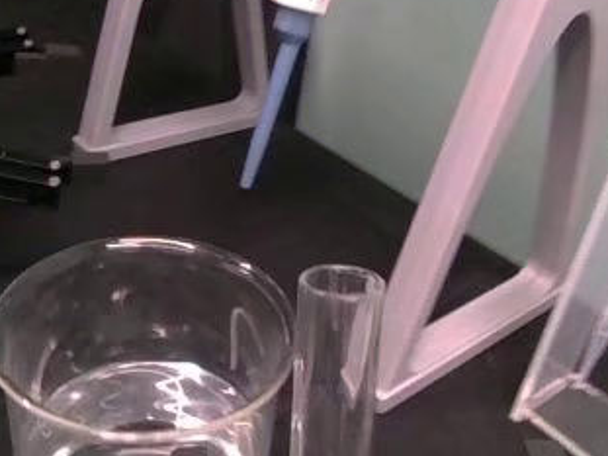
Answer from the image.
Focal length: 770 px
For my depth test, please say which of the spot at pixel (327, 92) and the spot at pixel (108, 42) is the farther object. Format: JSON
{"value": "spot at pixel (327, 92)"}
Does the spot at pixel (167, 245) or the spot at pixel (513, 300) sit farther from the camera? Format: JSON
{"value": "spot at pixel (513, 300)"}
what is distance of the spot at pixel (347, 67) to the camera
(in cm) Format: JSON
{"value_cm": 100.6}
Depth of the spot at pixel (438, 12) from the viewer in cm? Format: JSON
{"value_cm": 86.8}
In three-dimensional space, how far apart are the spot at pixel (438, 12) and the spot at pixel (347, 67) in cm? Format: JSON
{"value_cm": 17.1}
